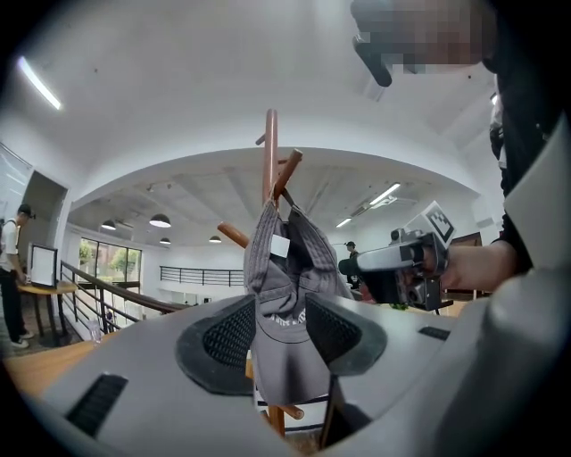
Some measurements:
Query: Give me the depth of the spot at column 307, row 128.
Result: 1.007 meters.
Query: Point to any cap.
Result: column 287, row 313
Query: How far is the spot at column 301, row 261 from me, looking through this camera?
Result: 0.227 meters.
